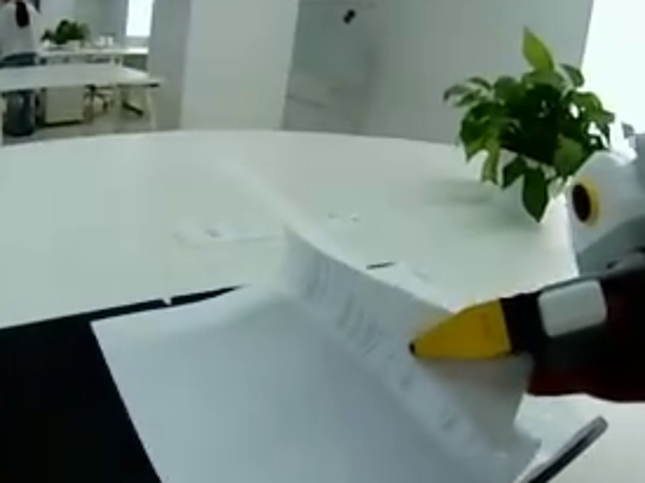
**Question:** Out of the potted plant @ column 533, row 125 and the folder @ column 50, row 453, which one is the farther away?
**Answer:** The potted plant is the farther one.

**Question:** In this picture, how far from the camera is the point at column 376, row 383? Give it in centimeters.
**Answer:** It's roughly 37.7 cm from the lens.

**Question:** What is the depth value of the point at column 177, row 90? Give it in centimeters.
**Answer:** Estimated at 280.0 cm.

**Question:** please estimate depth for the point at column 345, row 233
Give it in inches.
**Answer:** Estimated at 26.9 in.

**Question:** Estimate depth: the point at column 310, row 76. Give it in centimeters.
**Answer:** I'd estimate 371.7 cm.

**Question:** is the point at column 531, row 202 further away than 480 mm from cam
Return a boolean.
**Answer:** True

